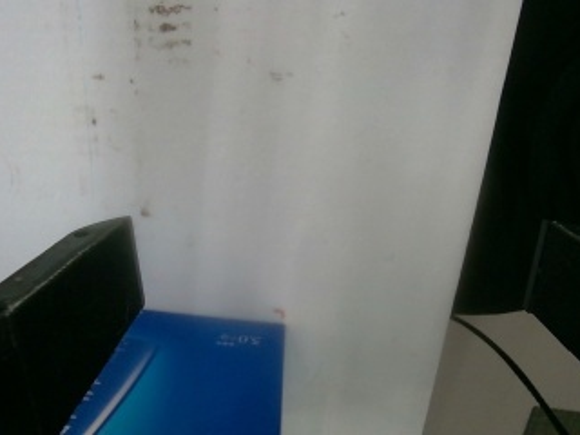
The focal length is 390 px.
How far away does the surface at <448, 310> sit from the point where this was shot? Roughly is fine. Answer: 13 in
Estimate the distance from the camera to the surface at <299, 374>. Roughly is fine. Answer: 14 in
What is the depth value of the blue box @ <200, 381>? Roughly is fine. Answer: 10 in
For this image, is the surface at <550, 53> less than 6.5 in away from the camera? Write 1 for yes and 0 for no. Answer: 0
